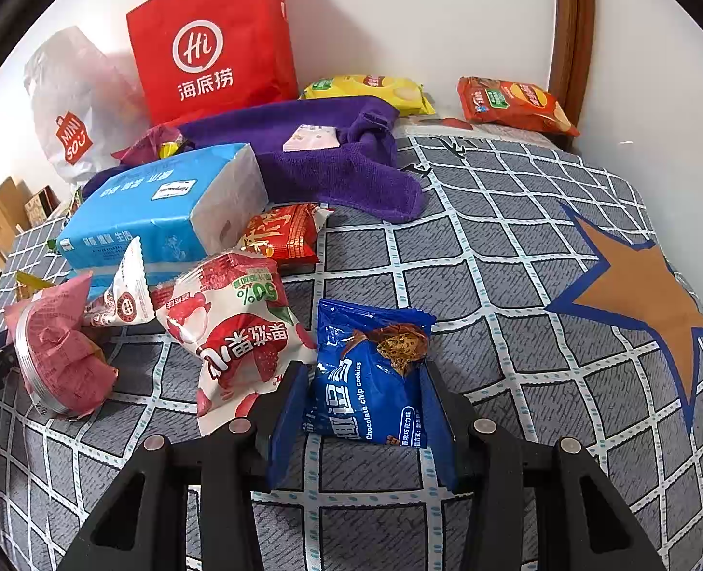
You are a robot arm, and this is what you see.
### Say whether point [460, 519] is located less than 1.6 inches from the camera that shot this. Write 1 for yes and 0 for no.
0

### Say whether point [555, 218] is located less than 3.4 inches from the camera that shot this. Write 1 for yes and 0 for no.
0

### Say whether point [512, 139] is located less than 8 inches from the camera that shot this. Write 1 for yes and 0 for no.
0

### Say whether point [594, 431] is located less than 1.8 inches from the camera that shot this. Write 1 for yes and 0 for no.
0

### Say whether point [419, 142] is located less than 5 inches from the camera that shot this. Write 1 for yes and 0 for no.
0

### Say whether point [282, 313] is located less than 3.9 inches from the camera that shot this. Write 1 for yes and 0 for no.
0

